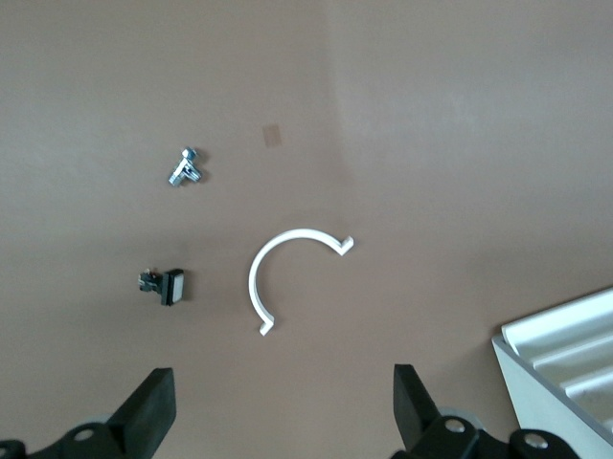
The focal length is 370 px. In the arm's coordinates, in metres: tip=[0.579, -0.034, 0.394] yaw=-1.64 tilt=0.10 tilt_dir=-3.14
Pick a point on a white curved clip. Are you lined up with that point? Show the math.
White curved clip: at (303, 233)
Where the gripper would land: (300, 226)
Gap right in the picture ~ 0.003 m
Gap up in the picture ~ -0.010 m
Picture right, in the arm's axes = (cos(yaw), sin(yaw)) = (cos(-1.64), sin(-1.64)) = (-0.069, -0.998)
Picture up, in the arm's axes = (-sin(yaw), cos(yaw)) = (0.998, -0.069)
Move = gap right * picture right + gap up * picture up = 0.003 * (-0.069, -0.998) + (-0.010) * (0.998, -0.069) = (-0.010, -0.002) m
Target = tip + move = (0.579, -0.034) + (-0.010, -0.002) = (0.569, -0.036) m
Distance to move = sqrt((-0.010)**2 + (-0.002)**2) = 0.010 m
Lined up (within 0.02 m)? 0.010 < 0.02, so yes
